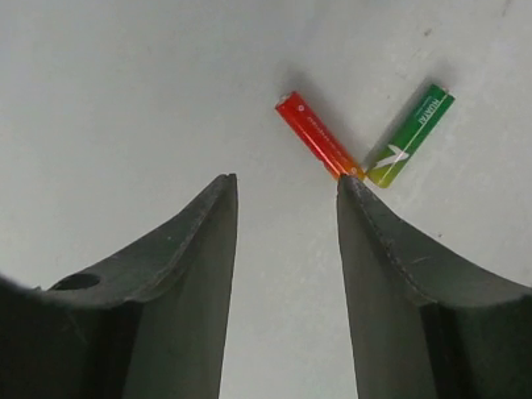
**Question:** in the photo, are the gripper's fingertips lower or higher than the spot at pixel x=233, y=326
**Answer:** higher

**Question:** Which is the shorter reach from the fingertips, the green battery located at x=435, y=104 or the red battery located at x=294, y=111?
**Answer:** the red battery

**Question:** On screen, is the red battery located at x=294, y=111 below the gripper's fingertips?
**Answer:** no

